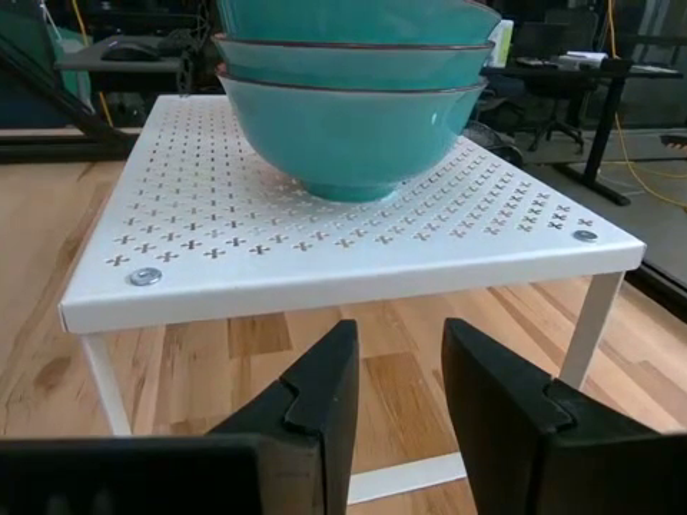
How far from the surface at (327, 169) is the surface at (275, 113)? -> Estimated: 0.030 m.
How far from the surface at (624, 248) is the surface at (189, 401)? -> Estimated: 0.255 m.
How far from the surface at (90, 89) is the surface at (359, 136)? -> Estimated: 1.106 m.
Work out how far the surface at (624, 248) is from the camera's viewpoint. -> The surface at (624, 248) sits about 0.188 m away.
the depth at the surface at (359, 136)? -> It's 0.174 m away.
